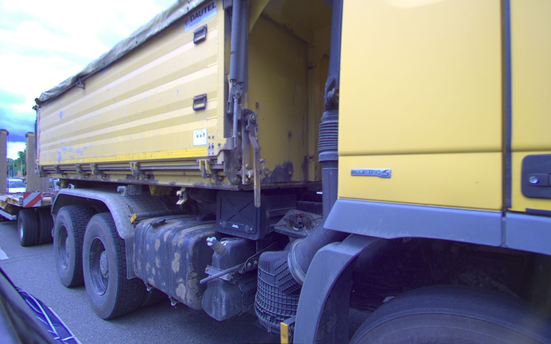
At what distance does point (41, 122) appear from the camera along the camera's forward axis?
14.1ft

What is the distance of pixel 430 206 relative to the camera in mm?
2939

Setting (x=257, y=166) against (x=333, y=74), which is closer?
(x=333, y=74)

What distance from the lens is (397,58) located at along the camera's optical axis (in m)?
1.25

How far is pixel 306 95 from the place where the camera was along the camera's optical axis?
215 cm

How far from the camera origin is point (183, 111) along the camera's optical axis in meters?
2.04

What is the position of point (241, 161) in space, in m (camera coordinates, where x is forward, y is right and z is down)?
(1.48, -0.15, -0.05)

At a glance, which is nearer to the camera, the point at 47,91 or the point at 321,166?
the point at 321,166

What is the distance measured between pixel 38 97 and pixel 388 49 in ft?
16.2

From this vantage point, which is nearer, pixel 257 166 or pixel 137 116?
pixel 257 166

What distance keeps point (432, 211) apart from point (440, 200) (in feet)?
0.46

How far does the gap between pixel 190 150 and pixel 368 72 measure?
4.16 feet

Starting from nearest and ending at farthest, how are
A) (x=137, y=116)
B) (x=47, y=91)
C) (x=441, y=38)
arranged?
(x=441, y=38), (x=137, y=116), (x=47, y=91)

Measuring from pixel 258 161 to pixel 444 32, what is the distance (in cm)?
98

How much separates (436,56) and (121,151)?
238cm

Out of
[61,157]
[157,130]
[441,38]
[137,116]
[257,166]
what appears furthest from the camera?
[61,157]

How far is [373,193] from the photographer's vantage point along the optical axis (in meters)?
2.73

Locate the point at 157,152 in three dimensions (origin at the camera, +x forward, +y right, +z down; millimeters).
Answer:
(2258, -898, -143)

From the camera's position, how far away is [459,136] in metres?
1.02

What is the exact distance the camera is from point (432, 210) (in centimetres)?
300

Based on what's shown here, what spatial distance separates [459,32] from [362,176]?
71.6 inches

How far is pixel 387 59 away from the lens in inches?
49.7

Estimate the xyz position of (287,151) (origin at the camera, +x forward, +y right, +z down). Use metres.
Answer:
(1.99, 0.11, -0.13)
